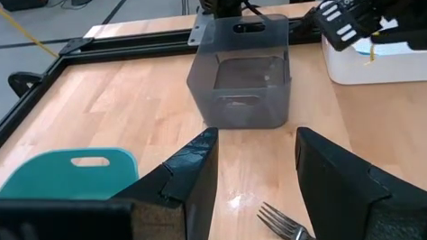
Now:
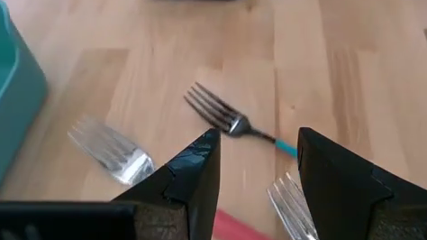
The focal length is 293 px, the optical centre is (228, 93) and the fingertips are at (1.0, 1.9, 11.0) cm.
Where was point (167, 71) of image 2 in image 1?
[237, 192]
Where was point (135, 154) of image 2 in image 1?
out of view
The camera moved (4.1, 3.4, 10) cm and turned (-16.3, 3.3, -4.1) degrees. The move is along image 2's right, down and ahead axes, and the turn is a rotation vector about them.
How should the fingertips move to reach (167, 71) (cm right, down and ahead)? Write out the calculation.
Same point in image 1: (237, 192)
Lens distortion: small
With the camera's turn undone = (237, 192) rotated by (16.3, -3.3, 4.1) degrees = (216, 105)
Shift in x = 216 - 167 = 49 px
Pixels from centre = 216 - 228 = -12 px
Depth = (focal length · move right - pixels from centre · move ahead) / shift = (293 · 4.1 - (-12) · 10) / 49 = (1201.3 - (-120)) / 49 = 1321.3 / 49 = 27.0 cm
Right of the camera = (x - centre x) · depth / focal length = (167 - 228) · 27.0 / 293 = -5.6 cm
Down from the camera = (y - centre y) · depth / focal length = (71 - 93) · 27.0 / 293 = -2.0 cm
Offset = (right, down, depth) - fingertips = (-5.6, -2.0, 27.0) - (1.0, 1.9, 11.0) = (-6.6, -3.9, 16.0) cm
Between the fingers? no
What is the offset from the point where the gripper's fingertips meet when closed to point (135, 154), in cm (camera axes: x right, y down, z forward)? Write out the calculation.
Same point in image 1: out of view, so can't triangulate
Estimated depth ≈ 22.7 cm
Right of the camera = (x - centre x) · depth / focal length = (135 - 228) · 22.7 / 293 = -7.2 cm
Down from the camera = (y - centre y) · depth / focal length = (154 - 93) · 22.7 / 293 = 4.7 cm
Offset = (right, down, depth) - fingertips = (-7.2, 4.7, 22.7) - (1.0, 1.9, 11.0) = (-8.2, 2.8, 11.7) cm
Between the fingers? no
